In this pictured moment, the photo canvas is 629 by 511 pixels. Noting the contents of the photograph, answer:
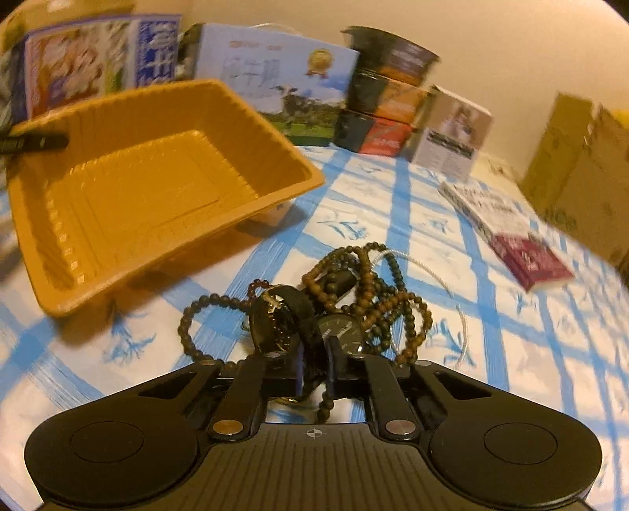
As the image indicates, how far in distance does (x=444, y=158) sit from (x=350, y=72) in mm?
270

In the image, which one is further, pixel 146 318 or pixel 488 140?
pixel 488 140

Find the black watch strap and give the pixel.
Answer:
[305, 318]

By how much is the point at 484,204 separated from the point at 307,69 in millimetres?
386

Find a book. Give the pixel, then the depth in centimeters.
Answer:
(507,228), 41.3 centimeters

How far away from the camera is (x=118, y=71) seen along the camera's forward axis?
27.0cm

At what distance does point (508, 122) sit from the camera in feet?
2.907

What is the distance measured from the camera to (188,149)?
0.301 m

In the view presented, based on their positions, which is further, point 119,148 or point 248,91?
point 248,91

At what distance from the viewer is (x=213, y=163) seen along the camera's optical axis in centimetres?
30.7

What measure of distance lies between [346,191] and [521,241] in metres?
0.307

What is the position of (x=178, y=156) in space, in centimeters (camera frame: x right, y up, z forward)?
(-15.4, 13.1, 29.0)

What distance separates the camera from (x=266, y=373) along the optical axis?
8.6cm

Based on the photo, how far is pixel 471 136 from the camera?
0.503 m

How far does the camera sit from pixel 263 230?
281mm

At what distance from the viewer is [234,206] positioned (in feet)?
0.946

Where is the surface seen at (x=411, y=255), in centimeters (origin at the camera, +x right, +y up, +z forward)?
(10.7, 1.8, 31.1)

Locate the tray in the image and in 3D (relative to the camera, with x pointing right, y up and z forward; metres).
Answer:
[157,177], at (-0.163, 0.098, 0.264)

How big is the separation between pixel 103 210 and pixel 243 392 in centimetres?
24.6

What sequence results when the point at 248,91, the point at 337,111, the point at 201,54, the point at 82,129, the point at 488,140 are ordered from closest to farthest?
the point at 82,129
the point at 201,54
the point at 248,91
the point at 337,111
the point at 488,140
